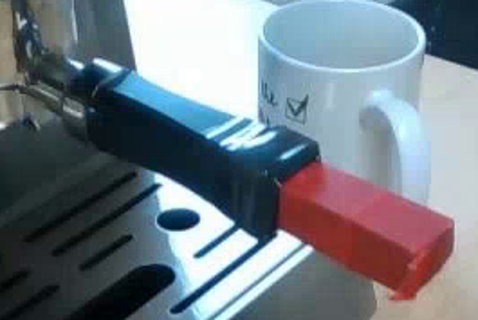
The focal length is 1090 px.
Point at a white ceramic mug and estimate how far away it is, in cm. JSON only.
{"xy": [336, 91], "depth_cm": 49.9}
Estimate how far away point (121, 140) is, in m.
0.332
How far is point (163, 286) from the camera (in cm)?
43.6
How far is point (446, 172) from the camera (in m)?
0.609
